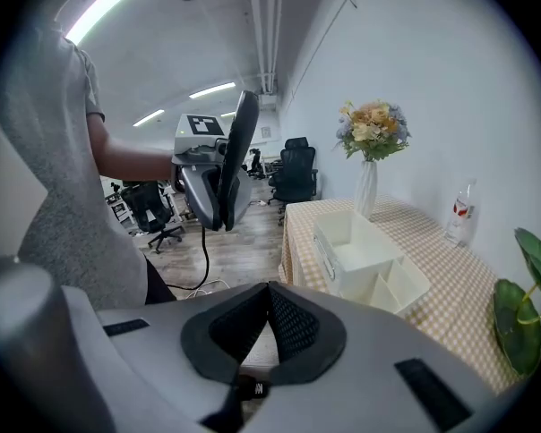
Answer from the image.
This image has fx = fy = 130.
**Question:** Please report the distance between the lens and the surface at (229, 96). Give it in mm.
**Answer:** Approximately 3206mm

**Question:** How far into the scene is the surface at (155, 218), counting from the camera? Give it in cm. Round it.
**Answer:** Approximately 150cm

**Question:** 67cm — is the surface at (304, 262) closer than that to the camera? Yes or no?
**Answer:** Yes

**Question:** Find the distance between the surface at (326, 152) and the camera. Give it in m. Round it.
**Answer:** Approximately 1.43m

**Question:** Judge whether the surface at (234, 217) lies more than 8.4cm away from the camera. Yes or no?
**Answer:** Yes

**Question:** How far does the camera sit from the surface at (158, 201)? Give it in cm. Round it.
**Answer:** Approximately 153cm

